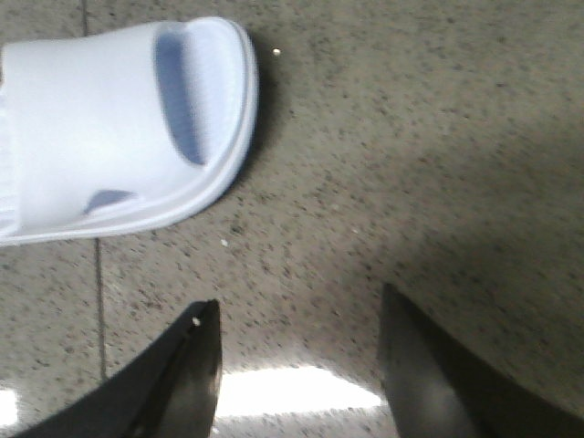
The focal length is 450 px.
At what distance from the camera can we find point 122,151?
22.3 cm

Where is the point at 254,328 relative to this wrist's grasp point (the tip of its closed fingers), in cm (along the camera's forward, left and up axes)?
(11.7, 2.1, -3.0)

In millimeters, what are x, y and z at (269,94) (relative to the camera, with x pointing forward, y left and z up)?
(259, 11, 66)

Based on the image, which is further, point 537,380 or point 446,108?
point 446,108

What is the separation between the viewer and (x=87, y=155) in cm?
22.3

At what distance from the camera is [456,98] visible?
0.234 meters

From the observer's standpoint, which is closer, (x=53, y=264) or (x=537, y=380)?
(x=537, y=380)

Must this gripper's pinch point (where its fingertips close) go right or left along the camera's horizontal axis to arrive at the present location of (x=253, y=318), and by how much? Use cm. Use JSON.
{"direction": "left", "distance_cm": 2.2}

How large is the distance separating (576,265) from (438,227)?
0.201 feet

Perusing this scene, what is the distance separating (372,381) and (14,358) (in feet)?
0.671

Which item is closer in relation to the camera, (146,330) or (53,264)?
(146,330)

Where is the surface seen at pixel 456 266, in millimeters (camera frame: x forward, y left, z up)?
(217, -80, -28)

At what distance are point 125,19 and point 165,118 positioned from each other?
0.114 meters

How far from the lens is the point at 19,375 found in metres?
0.259

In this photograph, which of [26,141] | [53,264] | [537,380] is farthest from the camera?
[53,264]

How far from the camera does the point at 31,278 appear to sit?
0.886 feet

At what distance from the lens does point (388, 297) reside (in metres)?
0.111

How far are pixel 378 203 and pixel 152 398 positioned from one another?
0.176m

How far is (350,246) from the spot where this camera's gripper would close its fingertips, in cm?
11.8

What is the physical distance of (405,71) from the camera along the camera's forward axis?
0.243 m

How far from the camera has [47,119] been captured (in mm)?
221

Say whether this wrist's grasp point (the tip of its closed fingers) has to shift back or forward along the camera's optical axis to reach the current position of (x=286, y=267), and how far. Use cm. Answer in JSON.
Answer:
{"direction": "forward", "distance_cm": 11.9}

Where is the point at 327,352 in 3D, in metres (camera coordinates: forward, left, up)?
(0.222, -0.019, -0.071)

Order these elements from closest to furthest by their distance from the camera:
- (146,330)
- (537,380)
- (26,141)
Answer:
1. (537,380)
2. (26,141)
3. (146,330)

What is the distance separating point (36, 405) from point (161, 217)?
12.8 cm

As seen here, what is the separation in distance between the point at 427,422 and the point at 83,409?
0.059 meters

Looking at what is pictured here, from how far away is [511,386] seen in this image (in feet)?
0.239
